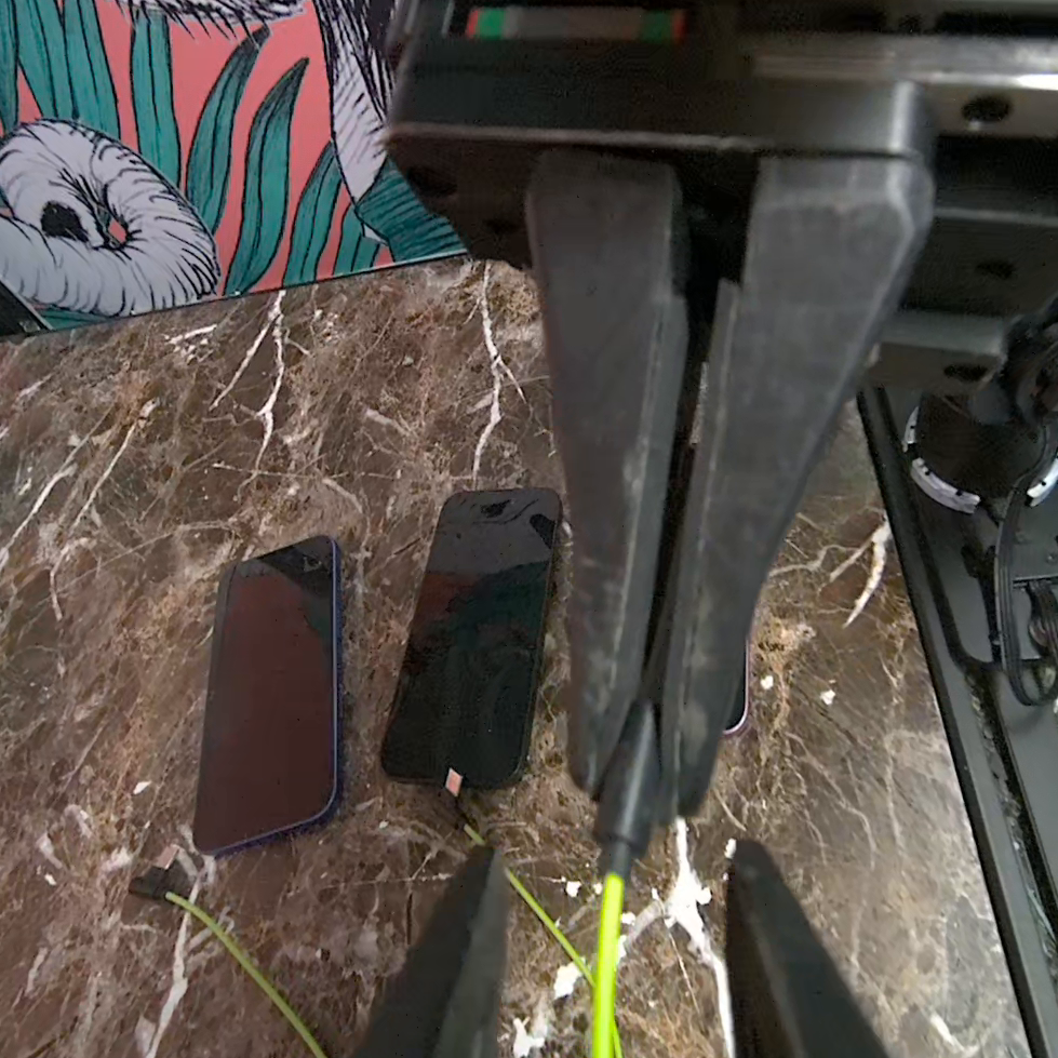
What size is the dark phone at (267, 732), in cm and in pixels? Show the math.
Physical size: about 14.4 cm
Edges: (265, 837), (272, 553)
Size in the image = sqrt((272 - 265)^2 + (837 - 553)^2) = 284 px
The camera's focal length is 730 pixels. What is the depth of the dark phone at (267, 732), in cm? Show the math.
Distance = focal length * physical size / size in the image = 730 * 14.4 / 284 = 37.0 cm
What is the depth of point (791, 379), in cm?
8.5
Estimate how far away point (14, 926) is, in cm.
33.6
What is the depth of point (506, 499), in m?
0.409
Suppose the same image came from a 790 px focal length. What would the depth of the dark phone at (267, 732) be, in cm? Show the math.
Distance = focal length * physical size / size in the image = 790 * 14.4 / 284 = 40.1 cm
